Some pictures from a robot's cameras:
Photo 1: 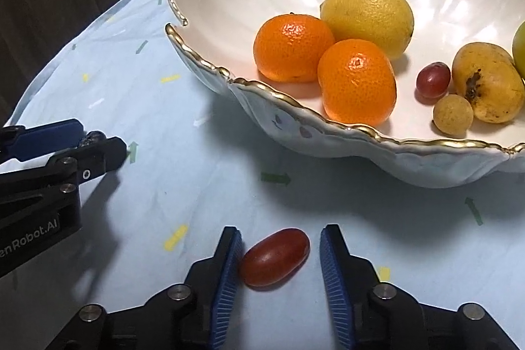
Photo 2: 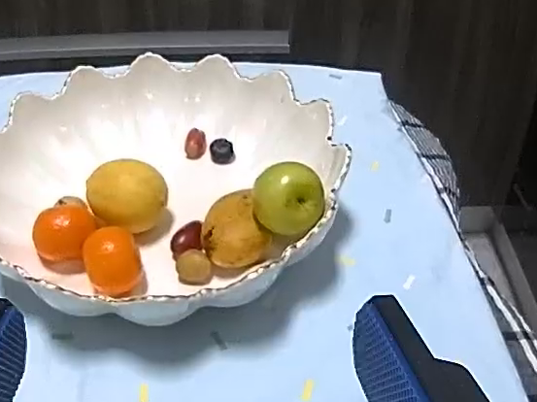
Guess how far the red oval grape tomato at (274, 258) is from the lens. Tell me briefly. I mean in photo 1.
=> Somewhere near 4.3in.
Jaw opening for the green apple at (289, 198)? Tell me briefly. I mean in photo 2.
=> Approximately 1.9in.
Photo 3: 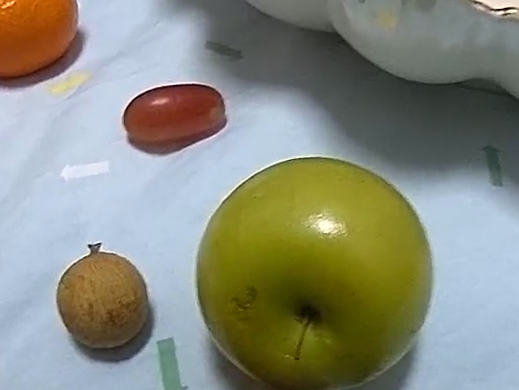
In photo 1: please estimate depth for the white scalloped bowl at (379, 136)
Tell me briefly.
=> Approximately 3.4in.
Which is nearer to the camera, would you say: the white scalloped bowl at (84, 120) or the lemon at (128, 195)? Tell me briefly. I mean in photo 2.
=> The lemon, it seems.
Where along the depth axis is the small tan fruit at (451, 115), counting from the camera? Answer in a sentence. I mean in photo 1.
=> That's 5.3in.
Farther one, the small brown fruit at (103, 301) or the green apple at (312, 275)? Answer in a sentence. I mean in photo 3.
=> That would be the small brown fruit.
